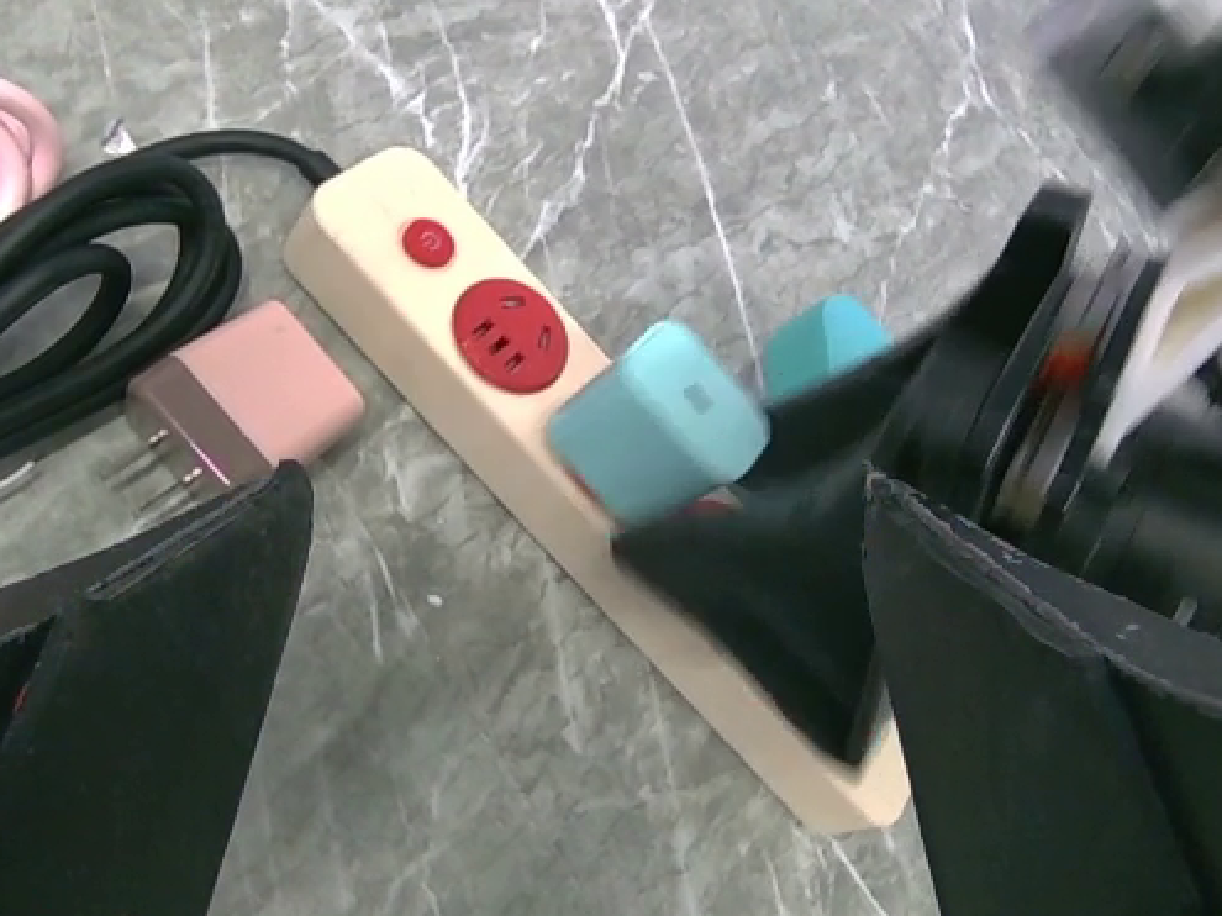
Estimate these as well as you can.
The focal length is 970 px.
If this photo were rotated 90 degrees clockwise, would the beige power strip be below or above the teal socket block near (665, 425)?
above
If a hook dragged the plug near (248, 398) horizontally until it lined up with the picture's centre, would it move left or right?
right
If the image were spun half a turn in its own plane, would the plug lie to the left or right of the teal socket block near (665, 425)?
right
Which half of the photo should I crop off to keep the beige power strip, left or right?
right
